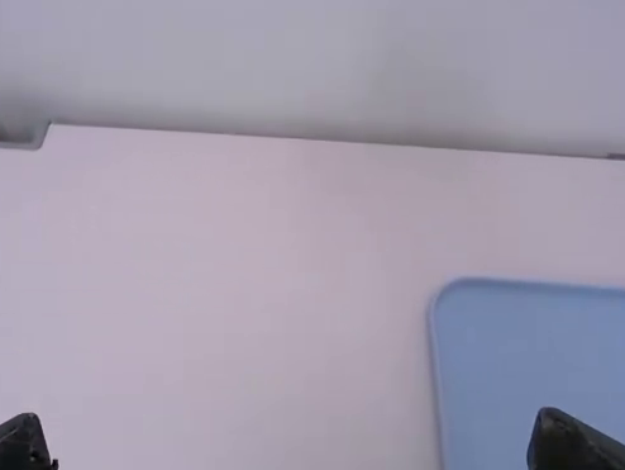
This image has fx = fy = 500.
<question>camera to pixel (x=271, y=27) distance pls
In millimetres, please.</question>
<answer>387 mm</answer>
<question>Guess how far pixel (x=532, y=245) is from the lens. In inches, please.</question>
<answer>16.3 in</answer>
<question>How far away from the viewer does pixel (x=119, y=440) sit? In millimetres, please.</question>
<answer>300 mm</answer>
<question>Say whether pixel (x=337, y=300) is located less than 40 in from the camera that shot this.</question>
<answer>yes</answer>
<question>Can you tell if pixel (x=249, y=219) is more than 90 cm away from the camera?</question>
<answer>no</answer>
